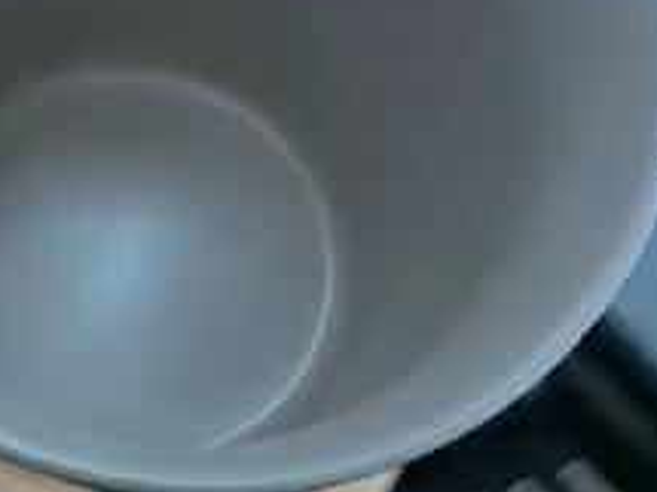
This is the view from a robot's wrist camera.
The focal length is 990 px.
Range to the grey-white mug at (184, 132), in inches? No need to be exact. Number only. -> 6
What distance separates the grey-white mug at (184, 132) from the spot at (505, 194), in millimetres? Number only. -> 50
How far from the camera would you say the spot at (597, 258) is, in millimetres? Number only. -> 99
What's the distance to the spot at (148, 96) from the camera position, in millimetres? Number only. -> 150
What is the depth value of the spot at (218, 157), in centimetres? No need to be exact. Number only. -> 15
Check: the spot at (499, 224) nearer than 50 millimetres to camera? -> No
